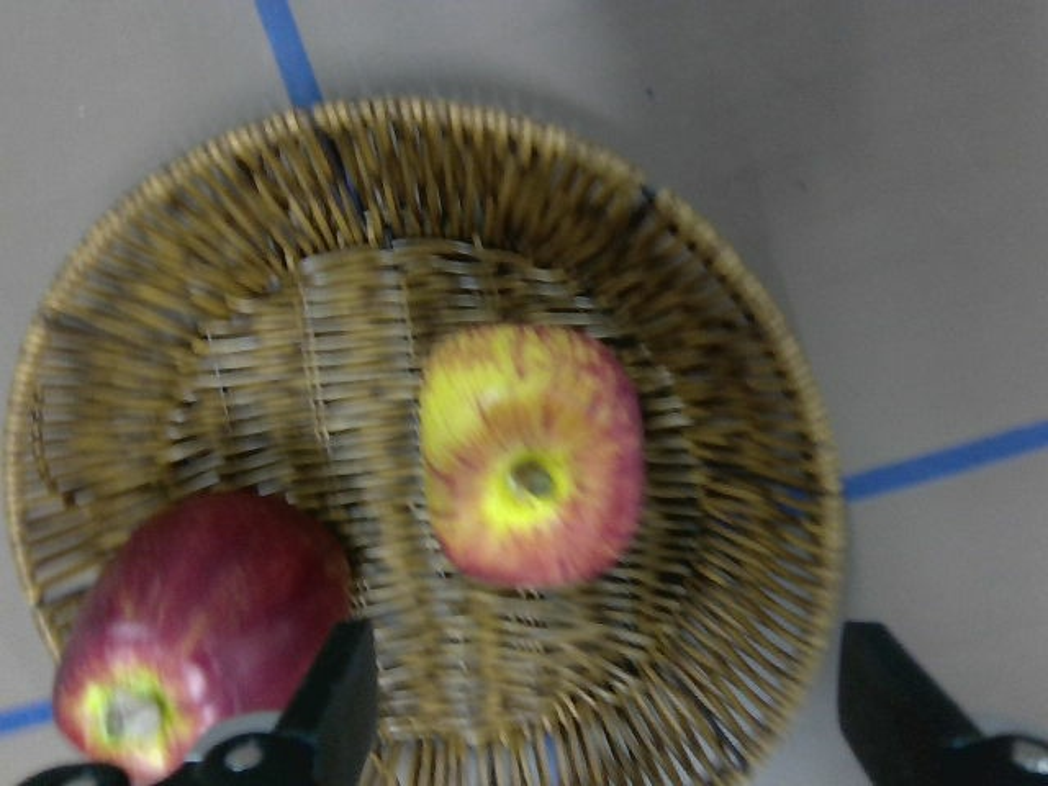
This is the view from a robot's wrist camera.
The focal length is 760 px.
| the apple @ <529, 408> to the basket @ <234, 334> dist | 11.6 centimeters |
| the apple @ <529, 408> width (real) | 5.4 centimeters |
